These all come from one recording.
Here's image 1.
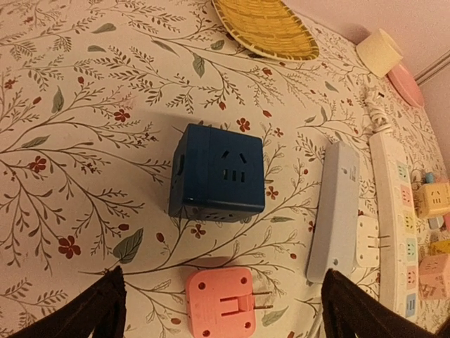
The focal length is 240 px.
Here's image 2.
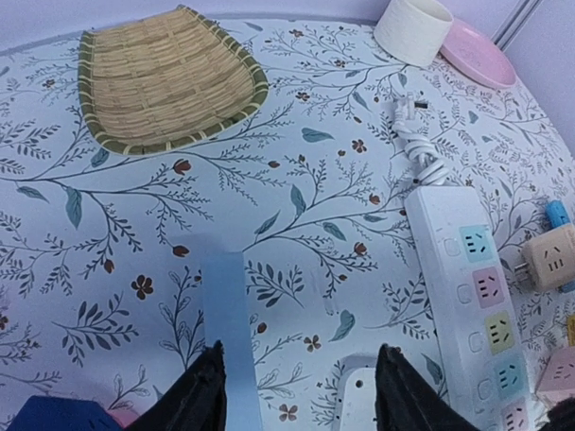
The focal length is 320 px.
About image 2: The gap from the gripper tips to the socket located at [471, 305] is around 20.0 centimeters.
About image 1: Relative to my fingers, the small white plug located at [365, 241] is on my right.
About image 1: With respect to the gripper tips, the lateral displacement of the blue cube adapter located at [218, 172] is 0.4 centimeters to the left.
